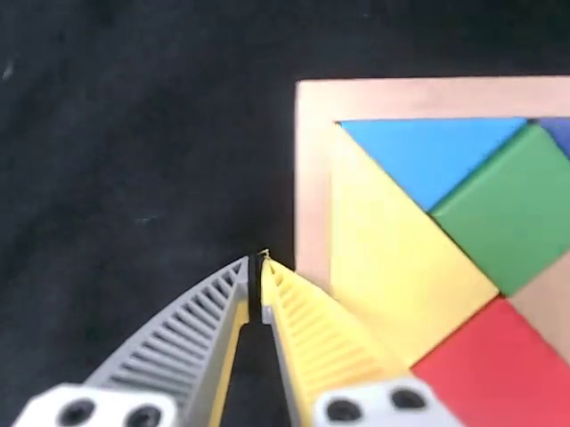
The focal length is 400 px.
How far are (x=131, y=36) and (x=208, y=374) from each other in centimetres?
9.9

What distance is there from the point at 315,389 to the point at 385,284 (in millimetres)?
58

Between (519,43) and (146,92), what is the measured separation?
114 mm

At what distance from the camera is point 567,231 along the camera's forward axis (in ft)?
0.420

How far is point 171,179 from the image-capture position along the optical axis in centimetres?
13.0

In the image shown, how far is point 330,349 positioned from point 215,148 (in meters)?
0.070

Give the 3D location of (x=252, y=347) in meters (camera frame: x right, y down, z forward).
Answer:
(-0.011, 0.046, 0.142)

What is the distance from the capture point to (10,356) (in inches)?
5.64

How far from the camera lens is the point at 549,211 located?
0.127 metres

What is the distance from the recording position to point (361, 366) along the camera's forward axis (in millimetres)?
88

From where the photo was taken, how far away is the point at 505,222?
0.128 metres

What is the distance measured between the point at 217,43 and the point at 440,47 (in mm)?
66

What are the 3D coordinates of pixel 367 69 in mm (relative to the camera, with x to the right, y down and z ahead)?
(25, -44, 121)

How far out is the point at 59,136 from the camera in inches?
4.99

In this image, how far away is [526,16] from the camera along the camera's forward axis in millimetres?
119

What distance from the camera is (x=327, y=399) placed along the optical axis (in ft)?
0.244

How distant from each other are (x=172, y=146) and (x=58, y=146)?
0.036m

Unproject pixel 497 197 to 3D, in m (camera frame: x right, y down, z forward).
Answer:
(0.066, -0.005, 0.126)
